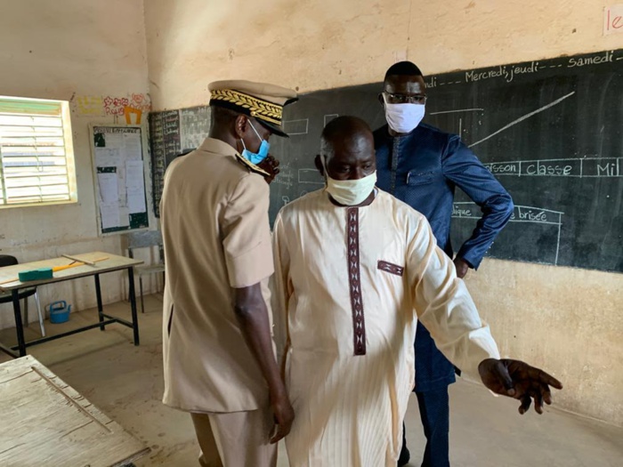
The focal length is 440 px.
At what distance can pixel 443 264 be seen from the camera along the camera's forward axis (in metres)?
1.26

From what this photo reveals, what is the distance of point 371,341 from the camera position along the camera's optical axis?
4.17ft

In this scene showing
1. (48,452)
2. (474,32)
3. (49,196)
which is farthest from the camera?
(49,196)

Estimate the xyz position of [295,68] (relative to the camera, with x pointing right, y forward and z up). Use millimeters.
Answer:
(-133, 3777, 1415)

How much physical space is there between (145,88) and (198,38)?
1029 millimetres

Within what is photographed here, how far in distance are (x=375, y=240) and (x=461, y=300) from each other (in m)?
0.29

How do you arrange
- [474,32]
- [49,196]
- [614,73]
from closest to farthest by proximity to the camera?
[614,73]
[474,32]
[49,196]

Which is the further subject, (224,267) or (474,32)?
(474,32)

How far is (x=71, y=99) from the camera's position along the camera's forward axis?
4559 millimetres

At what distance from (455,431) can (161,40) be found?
4793 mm

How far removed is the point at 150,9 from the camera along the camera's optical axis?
4984 mm

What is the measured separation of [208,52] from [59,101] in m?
1.61

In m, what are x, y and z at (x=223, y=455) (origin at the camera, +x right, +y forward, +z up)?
(-0.25, 1.28, -0.65)

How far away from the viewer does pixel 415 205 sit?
5.81 feet

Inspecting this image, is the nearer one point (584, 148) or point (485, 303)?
point (584, 148)

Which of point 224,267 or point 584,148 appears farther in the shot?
point 584,148

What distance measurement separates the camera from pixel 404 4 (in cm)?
301

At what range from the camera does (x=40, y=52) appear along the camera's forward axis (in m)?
4.29

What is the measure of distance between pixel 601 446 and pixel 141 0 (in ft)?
19.0

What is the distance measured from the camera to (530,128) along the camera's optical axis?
258cm

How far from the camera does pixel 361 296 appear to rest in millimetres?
1270

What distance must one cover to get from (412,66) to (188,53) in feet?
11.8

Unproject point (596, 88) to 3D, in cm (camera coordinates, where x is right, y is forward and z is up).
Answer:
(151, 234, 77)
